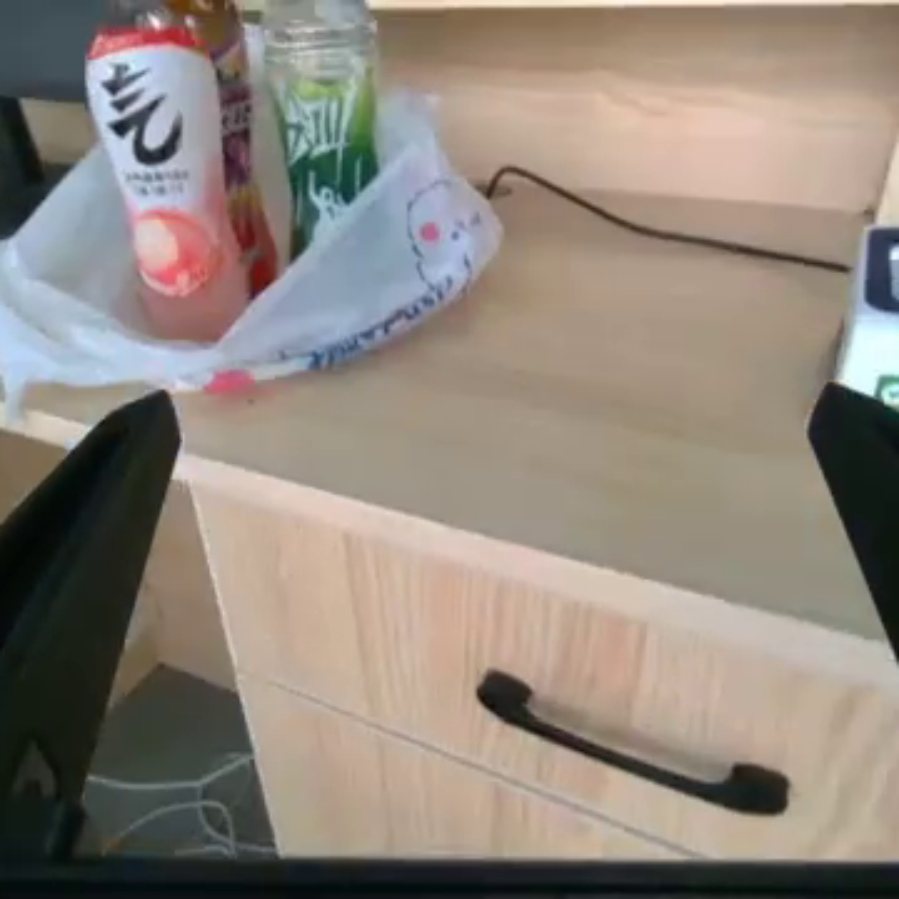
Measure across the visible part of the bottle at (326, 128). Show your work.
True span: about 5.4 cm
Edge pixels: (280, 128), (373, 128)
Span in the image = 373 - 280 = 93 px
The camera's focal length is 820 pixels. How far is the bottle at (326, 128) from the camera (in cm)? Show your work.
Distance = focal length * true span / span in the image = 820 * 5.4 / 93 = 47.6 cm
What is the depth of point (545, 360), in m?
0.464
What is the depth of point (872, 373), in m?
0.367
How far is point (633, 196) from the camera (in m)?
0.713
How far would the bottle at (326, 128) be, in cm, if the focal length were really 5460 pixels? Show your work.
Distance = focal length * true span / span in the image = 5460 * 5.4 / 93 = 317.0 cm
